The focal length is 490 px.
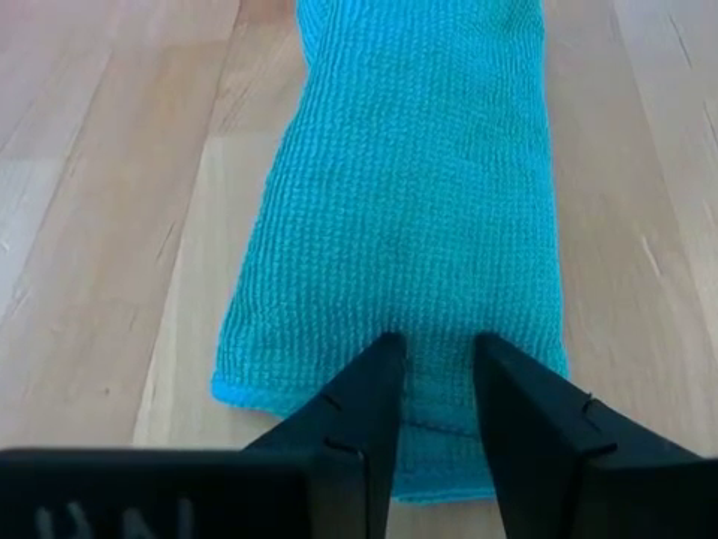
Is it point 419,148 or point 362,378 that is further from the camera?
point 419,148

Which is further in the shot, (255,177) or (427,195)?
(255,177)

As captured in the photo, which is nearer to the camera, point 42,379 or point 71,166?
point 42,379

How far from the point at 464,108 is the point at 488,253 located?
0.144 feet

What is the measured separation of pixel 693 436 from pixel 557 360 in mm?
34

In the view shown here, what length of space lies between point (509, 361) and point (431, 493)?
3.8cm

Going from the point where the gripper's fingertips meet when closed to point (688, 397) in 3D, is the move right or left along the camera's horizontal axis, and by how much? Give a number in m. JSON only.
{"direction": "right", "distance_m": 0.058}

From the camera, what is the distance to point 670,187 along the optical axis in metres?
0.132

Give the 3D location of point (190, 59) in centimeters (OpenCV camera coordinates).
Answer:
(-6.3, -7.9, 18.7)

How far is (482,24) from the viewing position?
145 millimetres

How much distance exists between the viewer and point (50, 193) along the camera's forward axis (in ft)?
0.541

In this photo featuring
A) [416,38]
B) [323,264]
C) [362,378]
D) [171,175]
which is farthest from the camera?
[171,175]

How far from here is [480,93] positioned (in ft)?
0.446

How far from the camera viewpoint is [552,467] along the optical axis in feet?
0.208

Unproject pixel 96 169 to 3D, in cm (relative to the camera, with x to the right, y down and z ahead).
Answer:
(-8.7, -3.3, 16.7)

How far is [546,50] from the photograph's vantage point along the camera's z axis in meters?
0.164

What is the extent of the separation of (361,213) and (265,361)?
0.042m

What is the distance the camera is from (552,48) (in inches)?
6.46

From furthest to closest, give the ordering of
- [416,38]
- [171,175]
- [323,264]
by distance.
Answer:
[171,175]
[416,38]
[323,264]

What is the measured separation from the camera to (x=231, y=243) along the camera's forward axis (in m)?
0.145

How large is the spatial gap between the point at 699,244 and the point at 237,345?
12.3cm

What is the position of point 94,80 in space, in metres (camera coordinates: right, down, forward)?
(-0.099, -0.071, 0.189)

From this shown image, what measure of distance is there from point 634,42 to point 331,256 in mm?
134

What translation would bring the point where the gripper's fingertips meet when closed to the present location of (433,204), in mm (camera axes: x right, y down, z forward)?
(0, -36, 11)

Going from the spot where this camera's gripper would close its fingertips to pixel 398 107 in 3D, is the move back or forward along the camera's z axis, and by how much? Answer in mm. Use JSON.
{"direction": "forward", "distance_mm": 22}

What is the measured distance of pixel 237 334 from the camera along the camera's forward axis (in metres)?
0.117

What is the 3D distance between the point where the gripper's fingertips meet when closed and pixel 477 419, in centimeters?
1.6
